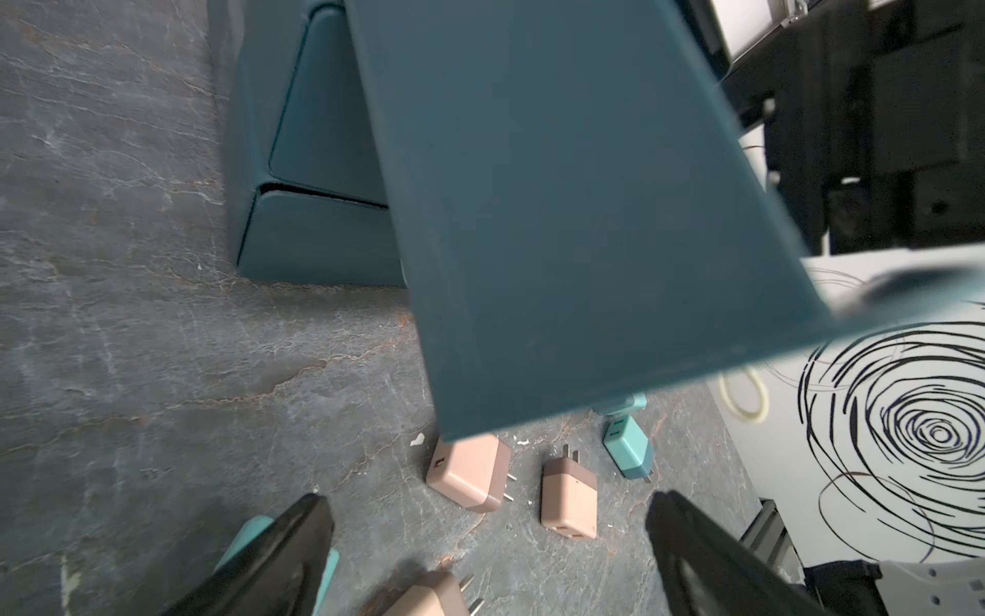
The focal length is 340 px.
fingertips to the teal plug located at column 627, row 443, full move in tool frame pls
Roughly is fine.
Right: 14 cm; down: 18 cm; forward: 19 cm.

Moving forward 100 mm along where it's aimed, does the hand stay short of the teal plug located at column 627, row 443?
Yes.

